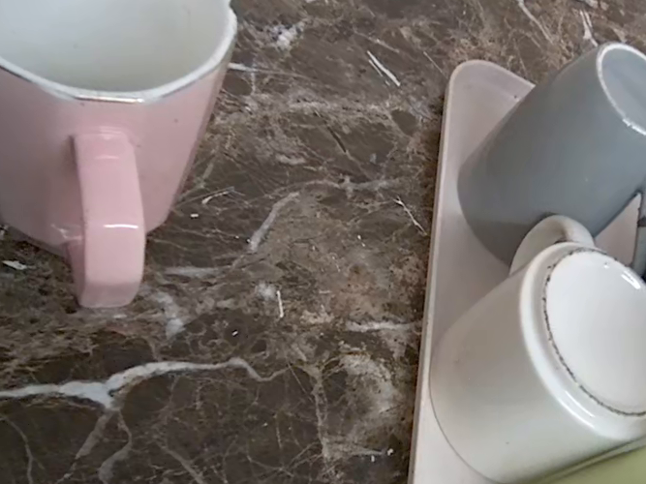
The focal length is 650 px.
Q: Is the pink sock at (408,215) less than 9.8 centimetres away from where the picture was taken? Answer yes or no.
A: not visible
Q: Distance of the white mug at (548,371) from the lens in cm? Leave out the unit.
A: 23.1
